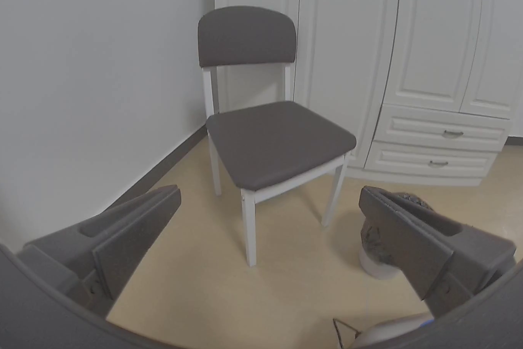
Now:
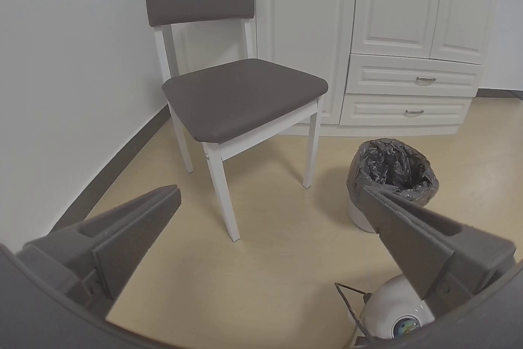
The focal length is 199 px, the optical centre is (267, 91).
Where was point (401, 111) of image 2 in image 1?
[426, 161]
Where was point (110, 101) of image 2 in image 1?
[153, 121]
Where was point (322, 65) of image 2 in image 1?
[354, 112]
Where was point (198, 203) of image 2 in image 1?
[223, 226]
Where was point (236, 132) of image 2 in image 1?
[271, 183]
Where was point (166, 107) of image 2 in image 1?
[203, 131]
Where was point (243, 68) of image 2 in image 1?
[280, 112]
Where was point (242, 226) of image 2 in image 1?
[259, 254]
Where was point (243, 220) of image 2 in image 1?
[261, 248]
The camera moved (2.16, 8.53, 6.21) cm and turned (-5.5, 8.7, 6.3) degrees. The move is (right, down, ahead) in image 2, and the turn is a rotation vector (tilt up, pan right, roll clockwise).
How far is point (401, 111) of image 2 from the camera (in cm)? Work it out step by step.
Match in image 1: (426, 161)
Lens distortion: too large to triangulate
Estimated depth: about 88.5 cm
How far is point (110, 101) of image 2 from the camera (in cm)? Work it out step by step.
Match in image 1: (153, 121)
Lens distortion: too large to triangulate
Estimated depth: about 72.6 cm
